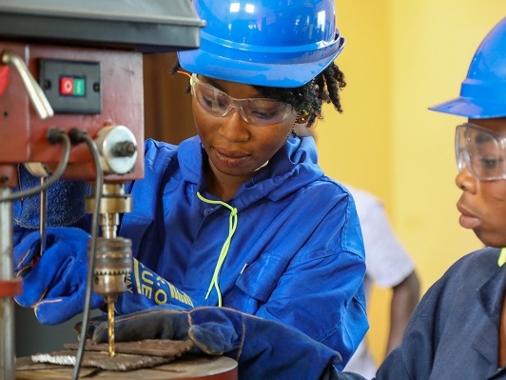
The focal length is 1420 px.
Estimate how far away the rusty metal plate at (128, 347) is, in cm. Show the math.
Edge pixels: (63, 347), (192, 349)
Real span: about 12.4 cm
Apparent span = sqrt((192 - 63)^2 + (349 - 347)^2) = 129 px
Depth = focal length * real span / apparent span = 1420 * 12.4 / 129 = 136.5 cm
